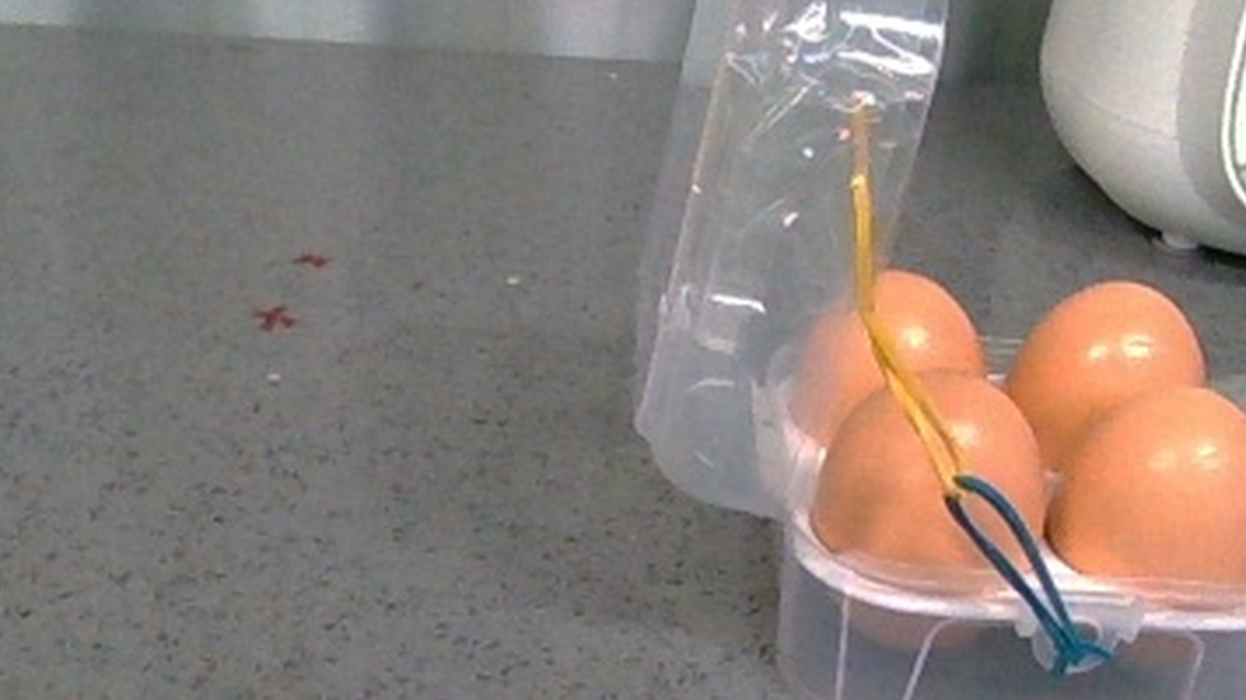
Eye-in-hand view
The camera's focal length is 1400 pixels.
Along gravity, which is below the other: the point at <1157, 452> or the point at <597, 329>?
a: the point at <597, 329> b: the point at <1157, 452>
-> a
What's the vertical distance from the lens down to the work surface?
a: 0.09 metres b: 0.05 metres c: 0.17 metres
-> c
